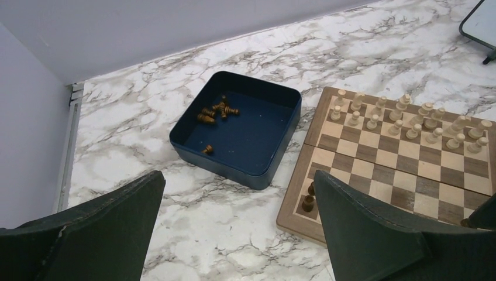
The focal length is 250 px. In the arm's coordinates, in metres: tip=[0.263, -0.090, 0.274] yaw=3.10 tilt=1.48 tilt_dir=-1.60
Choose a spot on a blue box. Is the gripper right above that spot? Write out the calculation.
Blue box: pixel (248, 137)
Where the gripper would land: (263, 260)
Gap right in the picture ≈ -0.020 m
Gap up in the picture ≈ 0.212 m
Picture right, in the arm's axes = (cos(yaw), sin(yaw)) = (cos(3.10), sin(3.10)) = (-0.999, 0.042)
Picture up, in the arm's axes = (-sin(yaw), cos(yaw)) = (-0.042, -0.999)
Move = gap right * picture right + gap up * picture up = -0.020 * (-0.999, 0.042) + 0.212 * (-0.042, -0.999) = (0.011, -0.213) m
Goal = tip + move = (0.263, -0.090) + (0.011, -0.213) = (0.274, -0.303) m
Distance to move = sqrt(0.011^2 + (-0.213)^2) = 0.213 m
Lined up (within 0.02 m)? 0.213 >= 0.02, so no
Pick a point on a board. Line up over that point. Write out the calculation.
Board: pixel (434, 181)
Where the gripper would land: (263, 260)
Gap right in the picture ≈ 0.260 m
Gap up in the picture ≈ 0.096 m
Picture right, in the arm's axes = (cos(yaw), sin(yaw)) = (cos(3.10), sin(3.10)) = (-0.999, 0.042)
Picture up, in the arm's axes = (-sin(yaw), cos(yaw)) = (-0.042, -0.999)
Move = gap right * picture right + gap up * picture up = 0.260 * (-0.999, 0.042) + 0.096 * (-0.042, -0.999) = (-0.264, -0.085) m
Goal = tip + move = (0.263, -0.090) + (-0.264, -0.085) = (-0.001, -0.175) m
Distance to move = sqrt((-0.264)^2 + (-0.085)^2) = 0.277 m
Lined up already (within 0.02 m)? 0.277 >= 0.02, so no
